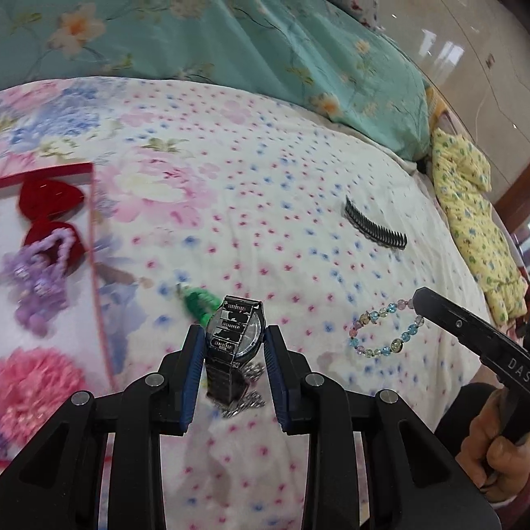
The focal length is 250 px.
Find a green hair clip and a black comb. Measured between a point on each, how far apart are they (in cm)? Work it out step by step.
Green hair clip: pixel (200, 304), depth: about 22.4 cm
Black comb: pixel (373, 229), depth: about 35.8 cm
Difference across the image: about 27.2 cm
Depth difference = 35.8 - 22.4 = 13.4 cm
Total distance = sqrt(difference across the image^2 + depth difference^2) = sqrt(27.2^2 + 13.4^2) = 30.3 cm
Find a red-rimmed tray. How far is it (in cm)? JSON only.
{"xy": [88, 229], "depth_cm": 22.3}
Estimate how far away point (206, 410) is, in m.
0.19
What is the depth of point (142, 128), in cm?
32.7
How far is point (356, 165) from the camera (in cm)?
47.7
